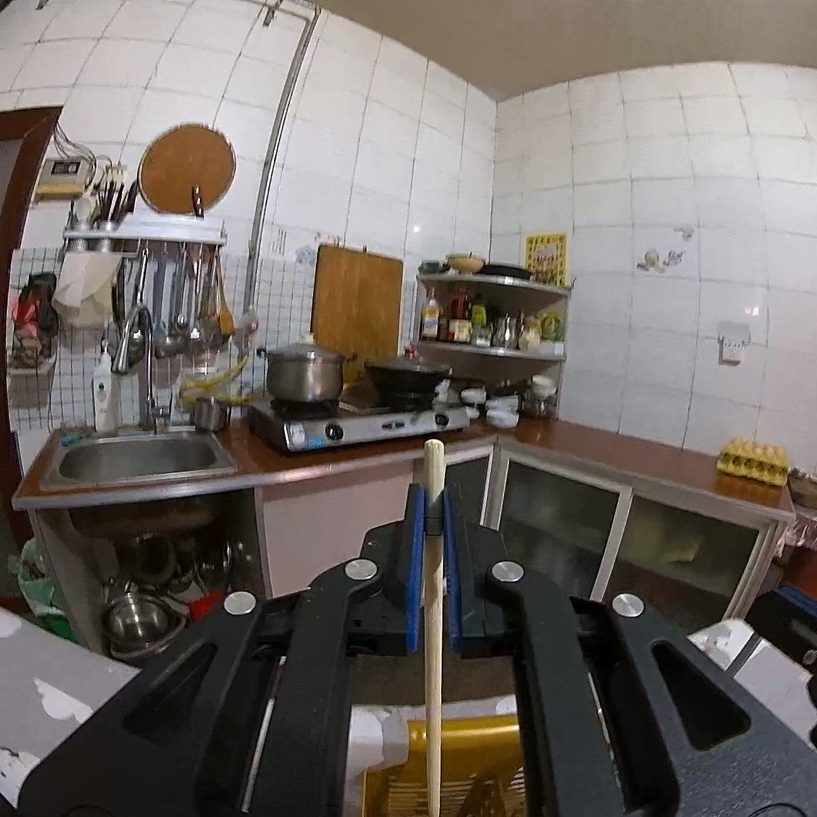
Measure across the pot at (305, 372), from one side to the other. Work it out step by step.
Real size ≈ 18.0 cm
Opposite edges: (303, 402), (307, 342)
Size in pixels = √((307 − 303)² + (402 − 342)²) = 60 px
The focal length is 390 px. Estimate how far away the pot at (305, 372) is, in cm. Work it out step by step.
Distance from the camera = focal length × real size / size in pixels = 390 × 18.0 / 60 = 117.0 cm
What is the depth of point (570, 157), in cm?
171.3
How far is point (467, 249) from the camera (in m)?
2.031
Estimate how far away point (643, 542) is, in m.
1.087
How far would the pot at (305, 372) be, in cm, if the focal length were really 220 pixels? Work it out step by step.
Distance from the camera = focal length × real size / size in pixels = 220 × 18.0 / 60 = 66.0 cm
